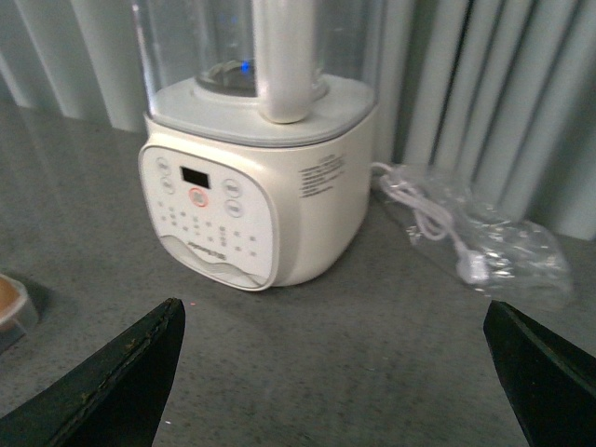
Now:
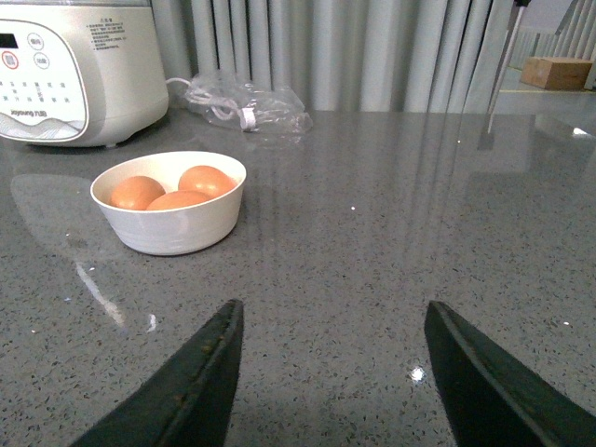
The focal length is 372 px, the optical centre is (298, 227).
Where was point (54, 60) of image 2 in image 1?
[249, 212]
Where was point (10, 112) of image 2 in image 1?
[187, 242]
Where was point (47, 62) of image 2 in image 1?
[239, 212]
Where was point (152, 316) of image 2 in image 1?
out of view
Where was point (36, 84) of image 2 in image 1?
[222, 228]
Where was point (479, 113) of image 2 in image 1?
out of view
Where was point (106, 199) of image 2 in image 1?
out of view
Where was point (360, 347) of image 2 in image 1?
out of view
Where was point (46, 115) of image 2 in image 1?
[225, 259]
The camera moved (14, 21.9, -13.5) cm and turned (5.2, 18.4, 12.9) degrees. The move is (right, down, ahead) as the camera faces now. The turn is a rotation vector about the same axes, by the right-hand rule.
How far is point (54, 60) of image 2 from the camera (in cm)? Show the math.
Same point in image 1: (249, 212)
Lens distortion: small
Without the rotation = (249, 212) rotated by (-5.2, -18.4, -12.9) degrees = (120, 273)
Shift in y = 273 - 60 = 213 px
Pixels from centre = 273 - 227 = 46 px
Depth = (focal length * move down - pixels from centre * move ahead) / shift = (372 * 21.9 - 46 * (-13.5)) / 213 = (8146.8 - (-621)) / 213 = 8767.8 / 213 = 41.2 cm
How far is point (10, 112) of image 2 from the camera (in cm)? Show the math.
Same point in image 1: (187, 242)
Lens distortion: small
Without the rotation = (187, 242) rotated by (-5.2, -18.4, -12.9) degrees = (48, 326)
Shift in y = 326 - 112 = 214 px
Pixels from centre = 326 - 227 = 99 px
Depth = (focal length * move down - pixels from centre * move ahead) / shift = (372 * 21.9 - 99 * (-13.5)) / 214 = (8146.8 - (-1336.5)) / 214 = 9483.3 / 214 = 44.3 cm
